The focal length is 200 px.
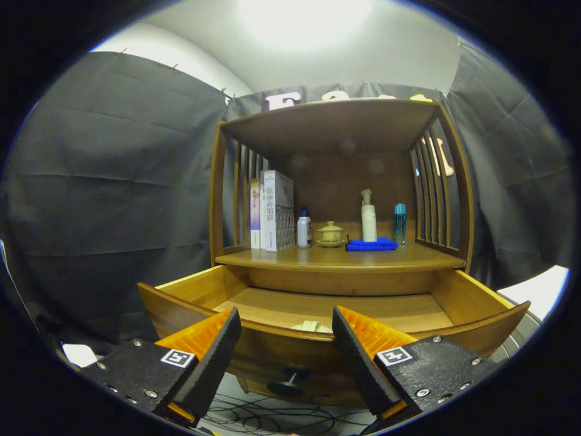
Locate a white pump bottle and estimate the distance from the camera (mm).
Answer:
[368, 217], 548 mm

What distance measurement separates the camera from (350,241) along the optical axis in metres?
0.509

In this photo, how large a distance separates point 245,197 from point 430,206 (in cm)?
51.6

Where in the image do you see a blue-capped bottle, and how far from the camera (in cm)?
(400,223), 50.8 cm

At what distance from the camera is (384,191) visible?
0.612 meters

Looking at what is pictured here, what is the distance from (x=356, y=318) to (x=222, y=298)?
1.154 feet

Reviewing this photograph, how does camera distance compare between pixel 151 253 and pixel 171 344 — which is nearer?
pixel 171 344

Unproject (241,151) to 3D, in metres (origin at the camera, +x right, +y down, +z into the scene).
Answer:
(-0.138, -0.219, 0.521)

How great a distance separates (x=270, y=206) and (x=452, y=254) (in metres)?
0.456

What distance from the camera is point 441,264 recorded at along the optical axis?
266 mm

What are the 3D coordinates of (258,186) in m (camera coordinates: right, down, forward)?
(-0.091, -0.106, 0.560)

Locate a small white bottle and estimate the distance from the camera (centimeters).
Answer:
(304, 228), 55.4 centimeters

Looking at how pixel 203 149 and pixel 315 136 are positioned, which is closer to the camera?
pixel 315 136

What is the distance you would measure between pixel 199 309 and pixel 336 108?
479mm

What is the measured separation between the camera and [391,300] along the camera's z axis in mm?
359

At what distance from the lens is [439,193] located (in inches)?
14.73

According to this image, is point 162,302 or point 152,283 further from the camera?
point 152,283

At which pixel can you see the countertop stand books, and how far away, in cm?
(274, 211), 50.2 cm

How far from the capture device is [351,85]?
1.158 metres

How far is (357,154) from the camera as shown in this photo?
0.646 m

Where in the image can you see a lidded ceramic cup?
[330, 234]

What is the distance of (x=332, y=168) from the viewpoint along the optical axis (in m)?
0.672

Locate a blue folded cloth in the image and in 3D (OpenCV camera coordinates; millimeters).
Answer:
[371,244], at (207, 76, 469)
